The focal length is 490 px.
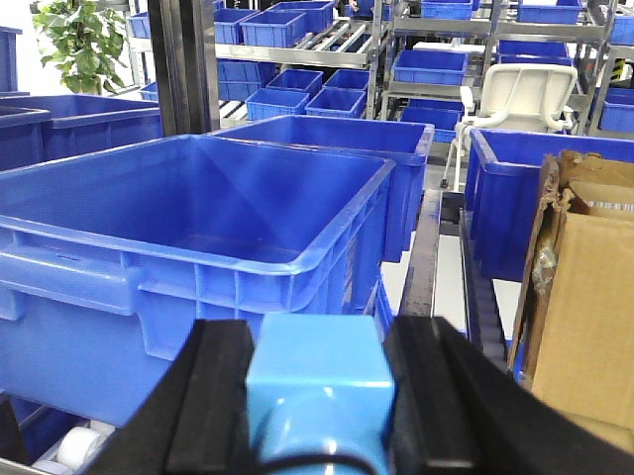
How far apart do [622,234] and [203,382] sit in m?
0.326

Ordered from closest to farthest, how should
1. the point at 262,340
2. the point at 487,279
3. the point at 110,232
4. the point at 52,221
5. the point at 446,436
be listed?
the point at 446,436
the point at 262,340
the point at 52,221
the point at 110,232
the point at 487,279

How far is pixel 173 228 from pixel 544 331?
52.4 cm

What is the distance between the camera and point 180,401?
0.085 meters

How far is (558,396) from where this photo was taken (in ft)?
1.245

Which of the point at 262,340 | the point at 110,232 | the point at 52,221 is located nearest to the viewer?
the point at 262,340

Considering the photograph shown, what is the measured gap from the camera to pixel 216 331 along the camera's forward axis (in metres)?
0.107

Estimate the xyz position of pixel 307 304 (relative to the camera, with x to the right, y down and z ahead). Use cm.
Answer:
(-0.4, 5.4, 31.4)

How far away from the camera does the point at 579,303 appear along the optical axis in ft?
1.152

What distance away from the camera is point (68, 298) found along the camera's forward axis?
317 millimetres

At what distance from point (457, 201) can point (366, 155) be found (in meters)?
0.491

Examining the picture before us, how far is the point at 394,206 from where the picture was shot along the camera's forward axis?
2.298ft

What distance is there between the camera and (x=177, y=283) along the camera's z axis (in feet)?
1.011

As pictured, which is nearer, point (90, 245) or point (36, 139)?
point (90, 245)

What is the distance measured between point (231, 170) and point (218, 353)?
0.667 m

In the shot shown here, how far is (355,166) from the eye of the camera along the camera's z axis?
68.3 centimetres

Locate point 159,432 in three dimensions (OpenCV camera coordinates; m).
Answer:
(-0.024, 0.033, 0.077)

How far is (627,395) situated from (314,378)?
35.9 cm

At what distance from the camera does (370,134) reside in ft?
3.724

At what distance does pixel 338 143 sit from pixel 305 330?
105.5cm

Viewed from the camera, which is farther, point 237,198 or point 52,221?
point 237,198

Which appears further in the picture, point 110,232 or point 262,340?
point 110,232

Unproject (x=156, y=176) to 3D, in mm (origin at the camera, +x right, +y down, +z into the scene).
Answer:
(-211, -59, 659)
